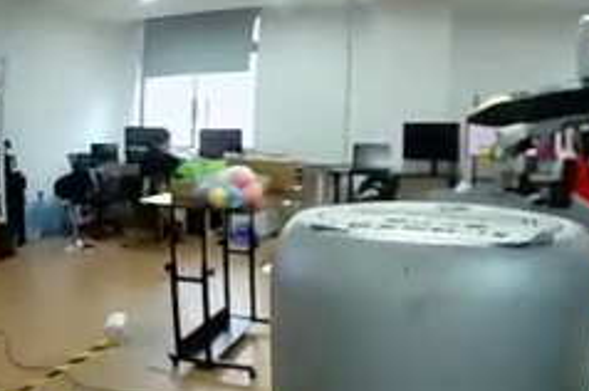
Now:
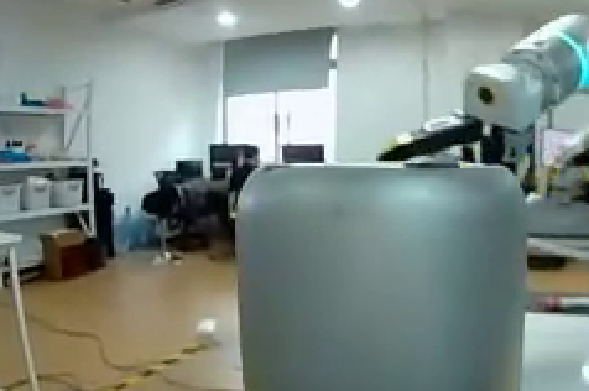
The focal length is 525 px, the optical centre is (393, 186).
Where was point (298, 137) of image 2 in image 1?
[216, 121]
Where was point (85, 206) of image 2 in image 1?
out of view
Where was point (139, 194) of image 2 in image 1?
[52, 178]
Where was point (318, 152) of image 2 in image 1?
[236, 137]
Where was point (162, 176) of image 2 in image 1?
[75, 159]
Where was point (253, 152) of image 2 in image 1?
[167, 136]
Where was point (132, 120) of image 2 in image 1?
[47, 99]
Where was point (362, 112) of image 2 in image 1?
[282, 98]
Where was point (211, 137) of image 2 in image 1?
[127, 119]
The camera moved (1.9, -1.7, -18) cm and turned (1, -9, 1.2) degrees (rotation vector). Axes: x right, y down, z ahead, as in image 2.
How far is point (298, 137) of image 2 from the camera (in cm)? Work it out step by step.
In image 1: (216, 121)
Lens distortion: too large to triangulate
Depth: about 559.1 cm
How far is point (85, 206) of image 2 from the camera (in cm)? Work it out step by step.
In image 1: out of view, so can't triangulate
Depth: about 424.8 cm
